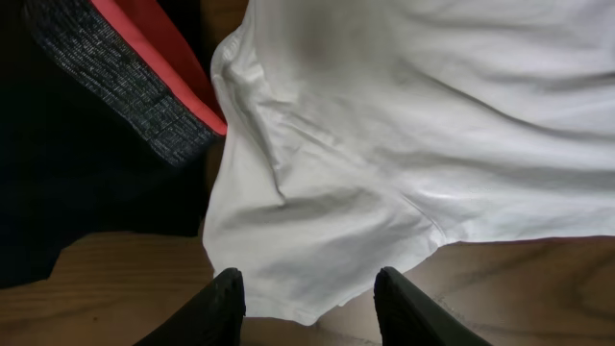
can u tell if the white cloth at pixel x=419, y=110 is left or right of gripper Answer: Right
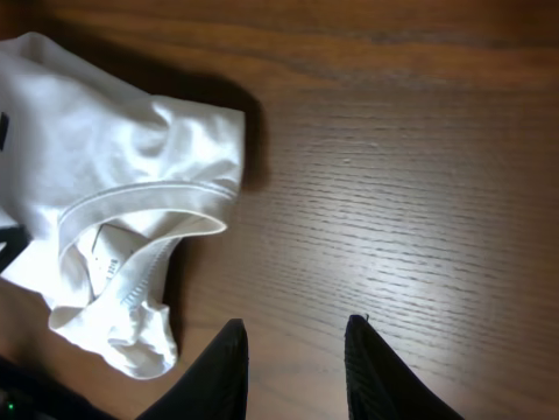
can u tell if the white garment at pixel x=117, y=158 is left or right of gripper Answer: Left
